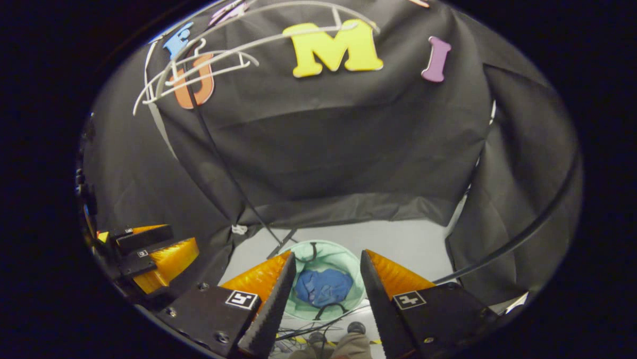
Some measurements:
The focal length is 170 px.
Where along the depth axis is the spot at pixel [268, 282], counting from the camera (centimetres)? 8.9 centimetres
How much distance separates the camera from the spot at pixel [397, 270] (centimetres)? 9.5 centimetres
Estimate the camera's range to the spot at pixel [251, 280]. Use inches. 3.5 inches
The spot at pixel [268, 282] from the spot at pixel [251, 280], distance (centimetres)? 1.2 centimetres
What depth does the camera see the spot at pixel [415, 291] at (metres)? 0.061 metres
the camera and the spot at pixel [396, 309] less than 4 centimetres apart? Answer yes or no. No
